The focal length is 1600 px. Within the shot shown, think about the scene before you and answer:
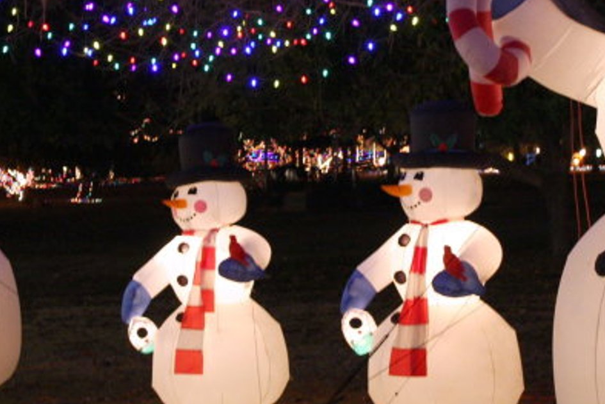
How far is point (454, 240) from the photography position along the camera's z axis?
9140 mm

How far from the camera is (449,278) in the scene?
8797mm

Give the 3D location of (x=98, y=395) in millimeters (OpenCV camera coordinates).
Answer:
(-1373, 1296, 10875)

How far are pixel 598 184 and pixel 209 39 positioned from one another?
39.2 m

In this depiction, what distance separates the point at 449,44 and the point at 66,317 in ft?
15.7

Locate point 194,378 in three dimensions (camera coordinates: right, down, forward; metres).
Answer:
(-0.64, 1.04, 9.50)

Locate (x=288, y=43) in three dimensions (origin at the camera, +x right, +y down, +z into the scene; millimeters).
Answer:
(-93, -1038, 10518)

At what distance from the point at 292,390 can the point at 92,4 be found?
113 inches

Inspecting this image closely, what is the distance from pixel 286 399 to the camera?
10.2 metres

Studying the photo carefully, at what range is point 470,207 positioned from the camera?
929cm

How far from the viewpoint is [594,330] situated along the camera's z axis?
694cm

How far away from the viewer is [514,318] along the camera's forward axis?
15.0 metres

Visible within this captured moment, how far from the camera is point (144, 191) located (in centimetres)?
5830

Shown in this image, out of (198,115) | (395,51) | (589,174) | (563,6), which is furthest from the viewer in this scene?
(589,174)

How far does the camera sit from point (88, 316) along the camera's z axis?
16.6m

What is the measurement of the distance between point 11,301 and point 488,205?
29.7 meters

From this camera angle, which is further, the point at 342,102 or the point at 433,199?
the point at 342,102

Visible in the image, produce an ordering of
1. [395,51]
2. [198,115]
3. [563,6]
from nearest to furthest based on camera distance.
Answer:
1. [563,6]
2. [198,115]
3. [395,51]

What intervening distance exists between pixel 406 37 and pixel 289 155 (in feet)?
70.0

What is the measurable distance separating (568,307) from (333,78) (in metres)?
10.6

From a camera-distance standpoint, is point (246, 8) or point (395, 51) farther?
point (395, 51)

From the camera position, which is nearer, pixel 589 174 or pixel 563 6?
pixel 563 6

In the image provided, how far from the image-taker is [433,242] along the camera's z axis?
9.16m
